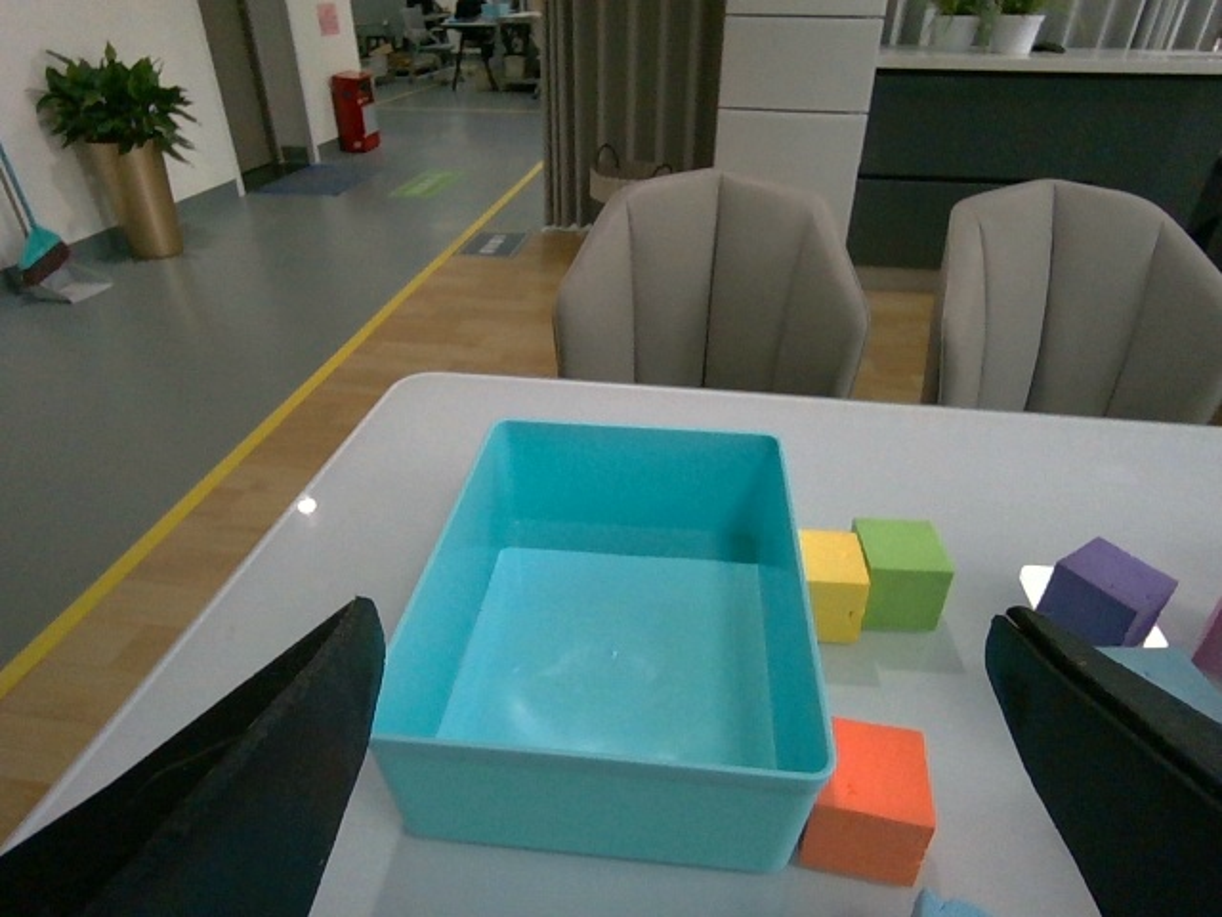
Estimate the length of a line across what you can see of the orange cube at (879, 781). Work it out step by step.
Real size: about 8.2 cm
Opposite edges: (859, 876), (891, 726)
Size in the image = sqrt((891 - 859)^2 + (876 - 726)^2) = 153 px
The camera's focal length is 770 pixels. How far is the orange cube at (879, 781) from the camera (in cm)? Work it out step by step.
Depth = focal length * real size / size in the image = 770 * 8.2 / 153 = 41.3 cm
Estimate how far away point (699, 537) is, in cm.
66.9
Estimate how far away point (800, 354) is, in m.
1.03
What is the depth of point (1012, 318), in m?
1.01
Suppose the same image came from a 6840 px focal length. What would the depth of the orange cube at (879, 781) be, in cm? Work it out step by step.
Depth = focal length * real size / size in the image = 6840 * 8.2 / 153 = 366.6 cm
